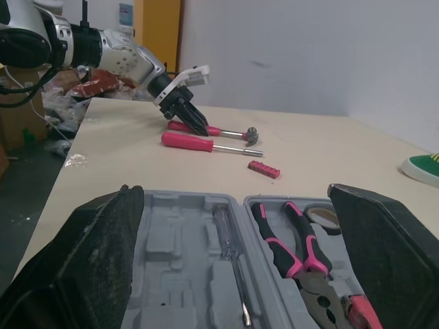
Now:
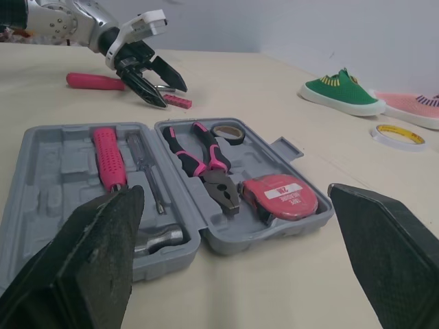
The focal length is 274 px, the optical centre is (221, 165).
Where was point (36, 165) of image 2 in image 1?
hidden
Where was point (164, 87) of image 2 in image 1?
[252, 151]
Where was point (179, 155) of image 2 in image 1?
[270, 243]
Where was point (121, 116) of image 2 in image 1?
[208, 182]
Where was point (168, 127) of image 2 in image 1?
[258, 204]
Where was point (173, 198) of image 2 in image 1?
[264, 308]
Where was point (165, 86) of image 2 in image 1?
[253, 150]
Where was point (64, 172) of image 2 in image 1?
[149, 250]
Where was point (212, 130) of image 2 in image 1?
[307, 213]
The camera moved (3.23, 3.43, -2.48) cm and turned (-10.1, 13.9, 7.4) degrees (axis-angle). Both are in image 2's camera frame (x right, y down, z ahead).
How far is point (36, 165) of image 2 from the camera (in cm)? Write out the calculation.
Same point in image 1: hidden, so can't triangulate
Estimated depth: about 24.8 cm
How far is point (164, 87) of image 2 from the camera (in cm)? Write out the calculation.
Same point in image 1: (252, 151)
Lens distortion: small
Without the rotation = (252, 151) rotated by (10.1, -13.9, -7.4) degrees = (180, 102)
Disparity in x = 180 - 164 = 16 px
Pixels from centre = 180 - 221 = -41 px
Depth = (focal length * move right - pixels from centre * move ahead) / disparity = (274 * 3.23 - (-41) * (-2.48)) / 16 = (885.02 - 101.68) / 16 = 783.34 / 16 = 49.0 cm
